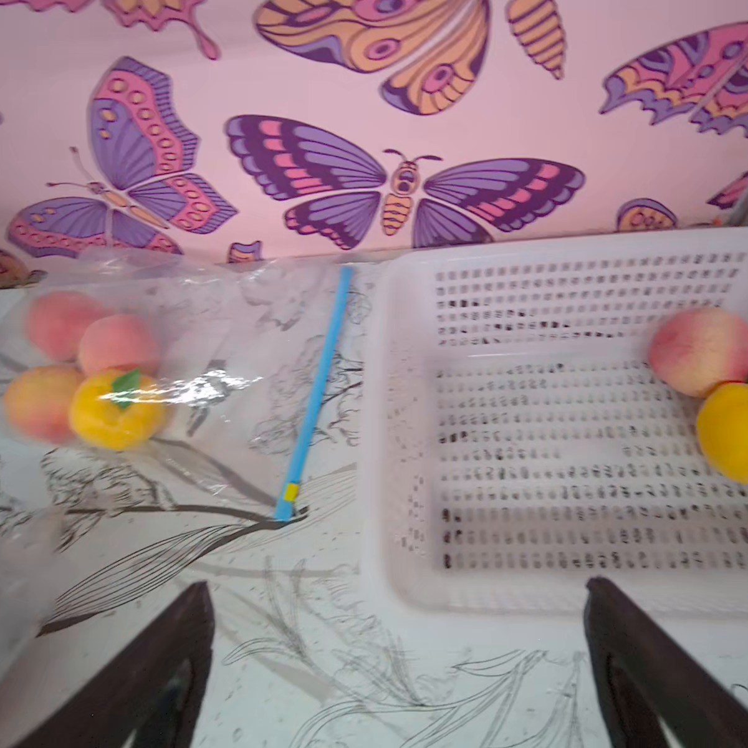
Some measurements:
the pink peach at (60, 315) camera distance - 41.1 cm
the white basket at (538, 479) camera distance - 34.9 cm
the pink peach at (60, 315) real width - 5.8 cm
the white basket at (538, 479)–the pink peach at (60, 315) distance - 47.0 cm
